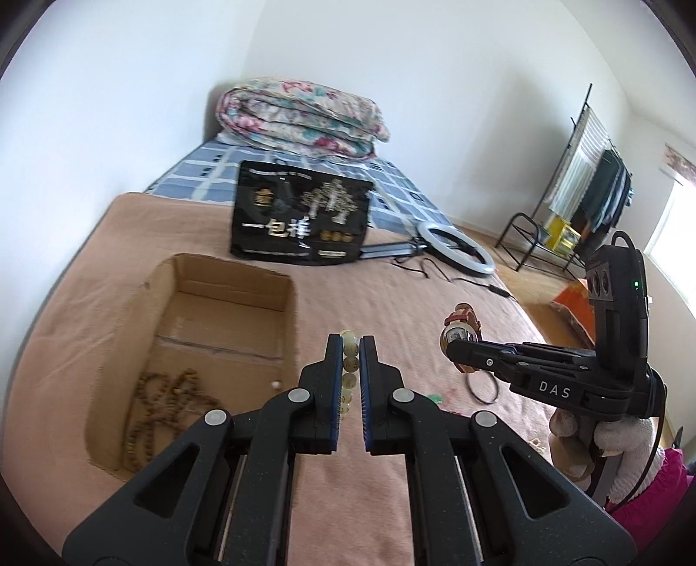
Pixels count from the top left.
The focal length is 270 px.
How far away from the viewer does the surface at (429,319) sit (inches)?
17.4 in from the camera.
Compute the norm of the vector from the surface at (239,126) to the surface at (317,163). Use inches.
Looks like 14.2 in.
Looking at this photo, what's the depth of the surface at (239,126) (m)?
Looks like 0.884 m.
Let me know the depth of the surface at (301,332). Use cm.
Looks like 33.7 cm.
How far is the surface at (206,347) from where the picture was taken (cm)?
That's 26.3 cm.
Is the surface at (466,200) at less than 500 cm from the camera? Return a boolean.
True
